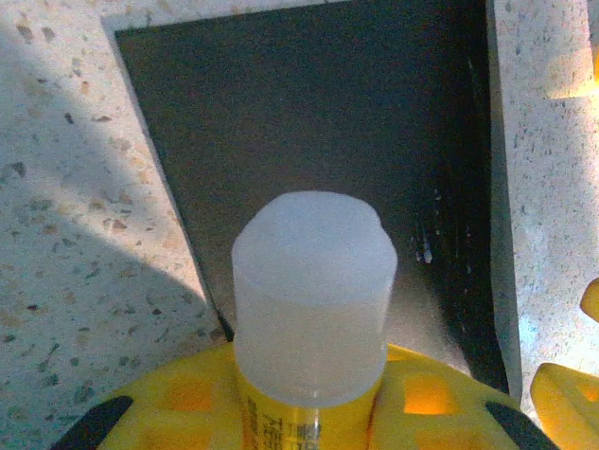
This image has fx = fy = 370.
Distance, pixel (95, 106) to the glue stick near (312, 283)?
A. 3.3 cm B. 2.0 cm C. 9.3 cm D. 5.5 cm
D
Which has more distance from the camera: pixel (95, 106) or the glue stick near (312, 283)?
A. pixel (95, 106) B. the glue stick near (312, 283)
A
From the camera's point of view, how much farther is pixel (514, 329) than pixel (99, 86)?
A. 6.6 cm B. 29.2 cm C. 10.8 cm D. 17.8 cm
C
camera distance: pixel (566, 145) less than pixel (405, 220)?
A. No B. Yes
A
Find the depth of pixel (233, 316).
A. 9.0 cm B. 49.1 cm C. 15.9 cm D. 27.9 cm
A
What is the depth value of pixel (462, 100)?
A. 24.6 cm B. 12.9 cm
B
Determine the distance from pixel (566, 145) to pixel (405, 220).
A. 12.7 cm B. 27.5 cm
A
